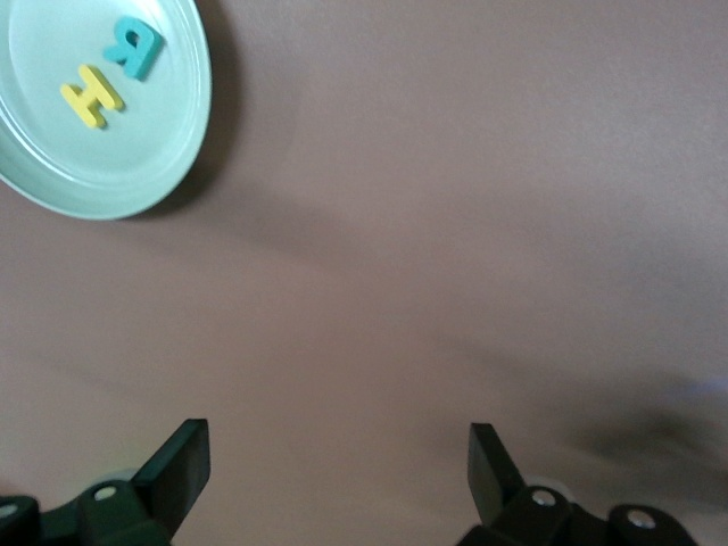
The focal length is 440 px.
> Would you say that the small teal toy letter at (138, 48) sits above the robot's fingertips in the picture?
yes
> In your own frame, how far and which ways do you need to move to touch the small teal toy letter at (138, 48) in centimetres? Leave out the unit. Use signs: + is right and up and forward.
(-13.8, 19.9, 13.5)
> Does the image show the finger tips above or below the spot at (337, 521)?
above
